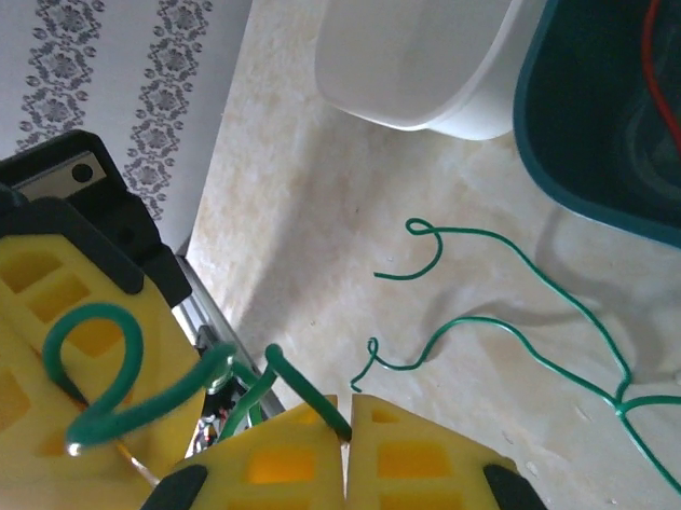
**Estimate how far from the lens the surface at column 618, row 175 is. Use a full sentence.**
Looking through the camera, the surface at column 618, row 175 is about 183 mm away.

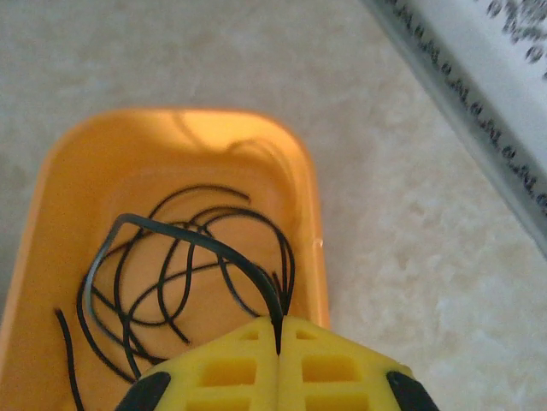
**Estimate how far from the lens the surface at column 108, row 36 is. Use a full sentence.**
Looking through the camera, the surface at column 108, row 36 is about 316 mm away.

